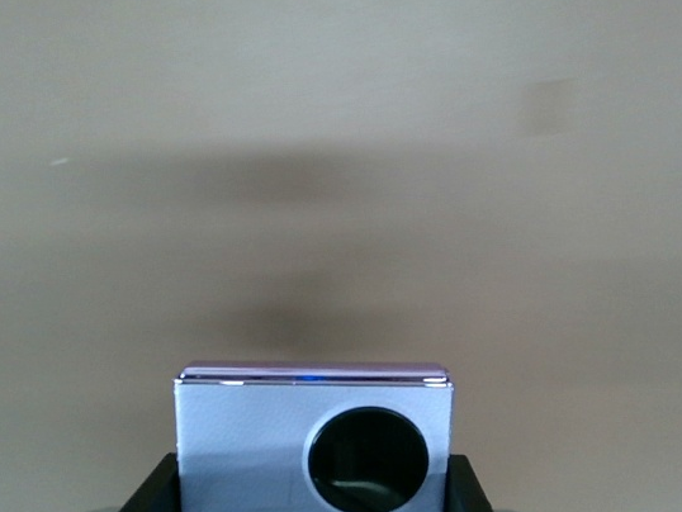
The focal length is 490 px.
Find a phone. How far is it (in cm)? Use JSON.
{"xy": [313, 464], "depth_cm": 13.0}
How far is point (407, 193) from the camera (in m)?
0.29
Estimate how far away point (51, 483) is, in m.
0.34
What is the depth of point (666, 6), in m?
0.27
